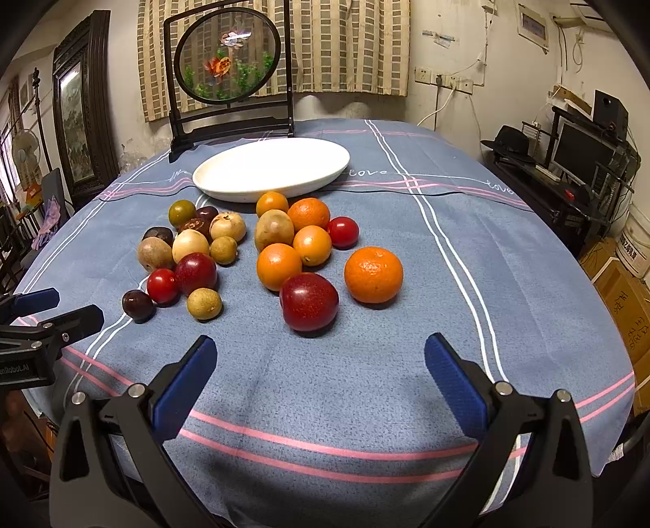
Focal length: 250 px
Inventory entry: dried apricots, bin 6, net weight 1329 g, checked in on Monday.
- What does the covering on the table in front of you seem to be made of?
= It seems to be made of woven fabric.
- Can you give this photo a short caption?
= Assorted fruit and vegetables sit beside a white oval plate on a cloth-covered table, with gripper jaws in the foreground.
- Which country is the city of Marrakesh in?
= Morocco
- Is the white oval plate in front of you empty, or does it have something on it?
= The white oval plate is empty.
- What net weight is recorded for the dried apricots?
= The recorded net weight is 1329 g.
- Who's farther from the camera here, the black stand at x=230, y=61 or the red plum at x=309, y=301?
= black stand
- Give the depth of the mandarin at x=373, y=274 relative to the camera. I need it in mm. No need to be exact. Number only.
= 173
